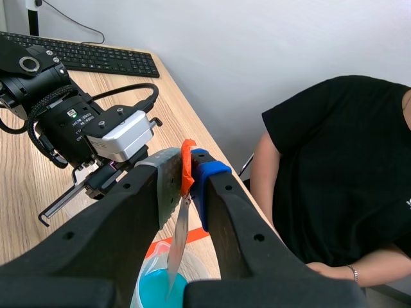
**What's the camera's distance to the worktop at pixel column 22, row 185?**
Roughly 39.5 centimetres

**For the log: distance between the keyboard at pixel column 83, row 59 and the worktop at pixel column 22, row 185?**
Roughly 41.0 centimetres

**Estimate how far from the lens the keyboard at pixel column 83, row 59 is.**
Roughly 66.8 centimetres

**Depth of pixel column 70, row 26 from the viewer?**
Roughly 86.1 centimetres

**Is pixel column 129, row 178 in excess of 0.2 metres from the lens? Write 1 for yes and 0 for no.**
0

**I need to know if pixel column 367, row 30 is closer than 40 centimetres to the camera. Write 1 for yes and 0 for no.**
0

